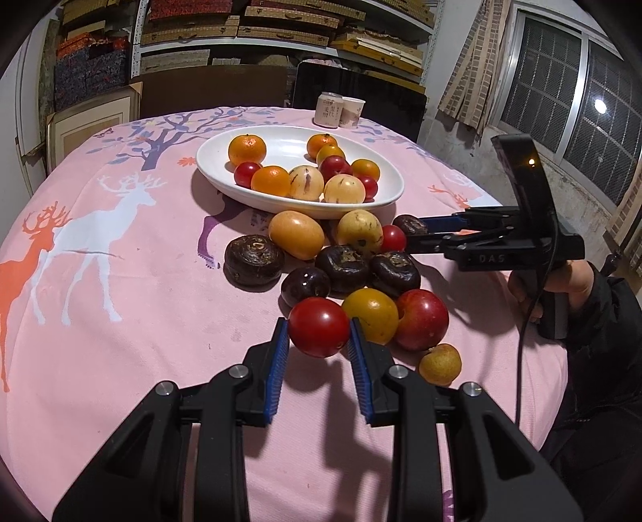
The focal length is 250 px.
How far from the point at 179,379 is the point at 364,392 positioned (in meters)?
0.101

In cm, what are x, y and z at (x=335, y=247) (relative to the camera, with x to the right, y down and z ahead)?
(1.4, -1.3, 18.6)

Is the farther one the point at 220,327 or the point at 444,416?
the point at 220,327

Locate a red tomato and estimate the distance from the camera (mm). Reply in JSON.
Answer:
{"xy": [319, 327], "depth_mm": 106}

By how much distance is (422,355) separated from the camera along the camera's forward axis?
15.1cm

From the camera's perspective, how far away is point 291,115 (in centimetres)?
58.1

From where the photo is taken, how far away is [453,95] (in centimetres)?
119.2

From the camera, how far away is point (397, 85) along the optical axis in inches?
50.16

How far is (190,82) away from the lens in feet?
2.995

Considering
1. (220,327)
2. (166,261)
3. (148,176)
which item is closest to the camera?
(220,327)

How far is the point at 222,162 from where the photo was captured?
0.921ft

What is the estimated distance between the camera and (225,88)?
40.14 inches

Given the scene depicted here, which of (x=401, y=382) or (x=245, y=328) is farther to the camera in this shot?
(x=245, y=328)

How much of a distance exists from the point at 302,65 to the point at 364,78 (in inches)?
16.13

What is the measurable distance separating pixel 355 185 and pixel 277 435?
21.7 cm

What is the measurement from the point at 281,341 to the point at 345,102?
629 mm

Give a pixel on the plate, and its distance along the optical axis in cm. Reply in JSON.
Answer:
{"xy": [217, 177], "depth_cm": 19.9}

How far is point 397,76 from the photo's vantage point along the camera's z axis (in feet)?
4.319

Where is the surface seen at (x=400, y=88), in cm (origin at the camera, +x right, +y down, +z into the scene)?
(56.3, -119.6, 129.7)
